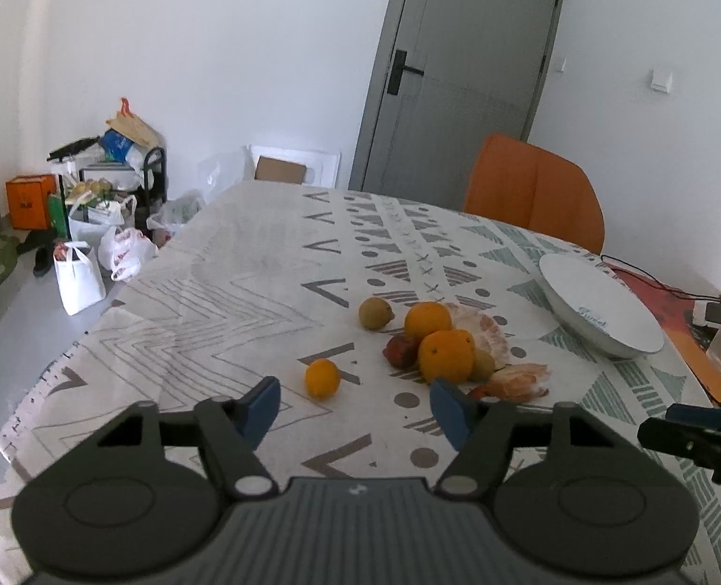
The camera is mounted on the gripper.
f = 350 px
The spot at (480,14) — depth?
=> About 1.26 metres from the camera.
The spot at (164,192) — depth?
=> About 1.64 metres from the camera.
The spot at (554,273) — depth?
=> About 0.42 metres from the camera.
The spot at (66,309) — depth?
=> About 1.11 metres from the camera.
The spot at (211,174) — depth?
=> About 1.48 metres from the camera.
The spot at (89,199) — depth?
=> About 1.28 metres from the camera.
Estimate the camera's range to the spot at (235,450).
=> That's 0.07 metres.
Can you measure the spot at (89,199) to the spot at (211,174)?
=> About 0.65 metres.
